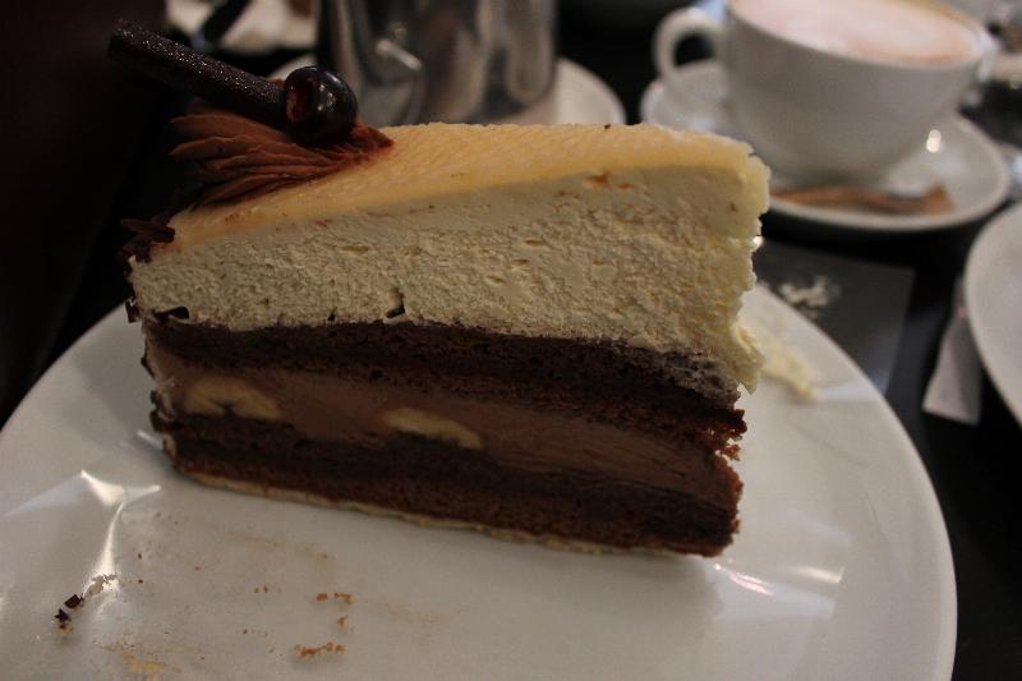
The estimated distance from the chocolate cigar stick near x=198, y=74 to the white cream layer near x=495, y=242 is 0.073 m.
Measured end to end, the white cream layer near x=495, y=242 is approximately 0.128 m.
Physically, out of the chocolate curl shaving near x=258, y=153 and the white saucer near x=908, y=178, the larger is the white saucer.
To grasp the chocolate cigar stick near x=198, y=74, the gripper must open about 0.008 m.
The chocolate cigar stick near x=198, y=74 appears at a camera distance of 0.263 m.
